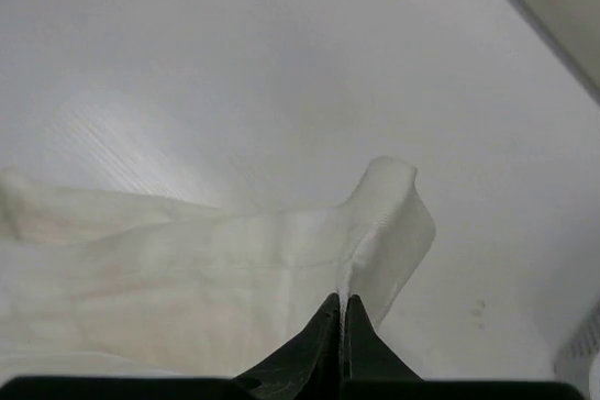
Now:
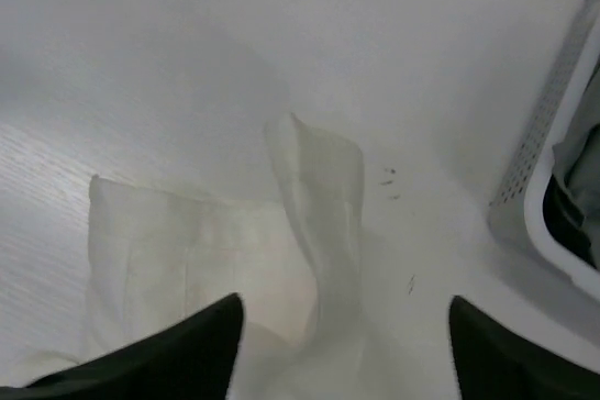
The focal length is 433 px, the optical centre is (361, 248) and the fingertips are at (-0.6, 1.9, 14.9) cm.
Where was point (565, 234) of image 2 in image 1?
out of view
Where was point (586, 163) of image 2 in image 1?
out of view
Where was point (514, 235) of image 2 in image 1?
[576, 386]
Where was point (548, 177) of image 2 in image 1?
out of view
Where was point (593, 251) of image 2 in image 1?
out of view
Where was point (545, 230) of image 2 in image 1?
out of view
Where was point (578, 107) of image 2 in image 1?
out of view
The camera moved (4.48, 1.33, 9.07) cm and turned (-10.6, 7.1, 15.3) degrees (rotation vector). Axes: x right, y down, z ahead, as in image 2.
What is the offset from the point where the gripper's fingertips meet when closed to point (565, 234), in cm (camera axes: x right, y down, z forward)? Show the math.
In image 1: out of view, so can't triangulate
Depth: about 32.2 cm
Right of the camera = (x - centre x) * depth / focal length = (565 - 361) * 32.2 / 433 = 15.2 cm
Down from the camera = (y - centre y) * depth / focal length = (234 - 248) * 32.2 / 433 = -1.0 cm
Offset = (right, down, depth) - fingertips = (15.2, -1.0, 32.2) - (-0.6, 1.9, 14.9) = (15.8, -2.9, 17.3) cm
Between the fingers? no
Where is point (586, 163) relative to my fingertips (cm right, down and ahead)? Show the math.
In image 1: out of view, so can't triangulate
Depth: about 32.9 cm
Right of the camera: about 17.3 cm
Down from the camera: about -6.6 cm
Offset = (right, down, depth) - fingertips = (17.3, -6.6, 32.9) - (-0.6, 1.9, 14.9) = (17.9, -8.5, 18.0) cm
Between the fingers? no
